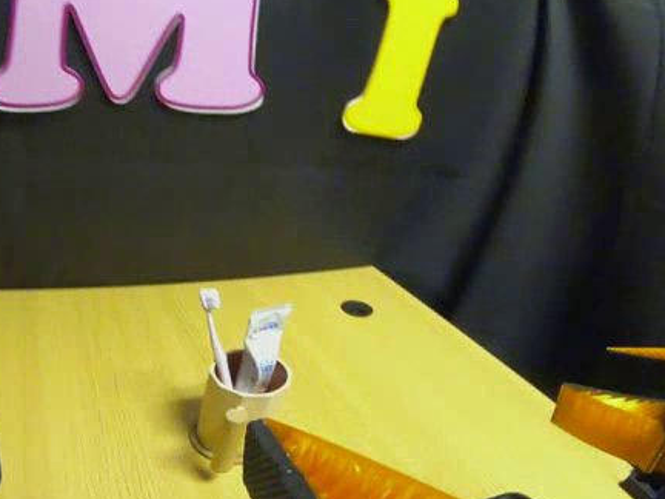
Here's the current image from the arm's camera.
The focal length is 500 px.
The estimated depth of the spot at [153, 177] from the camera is 568 mm.
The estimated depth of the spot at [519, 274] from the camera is 878 mm.
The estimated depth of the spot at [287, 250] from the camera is 754 mm.
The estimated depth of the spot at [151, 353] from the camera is 548 mm.
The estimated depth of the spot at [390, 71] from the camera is 638 mm.
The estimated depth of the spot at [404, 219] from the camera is 833 mm.
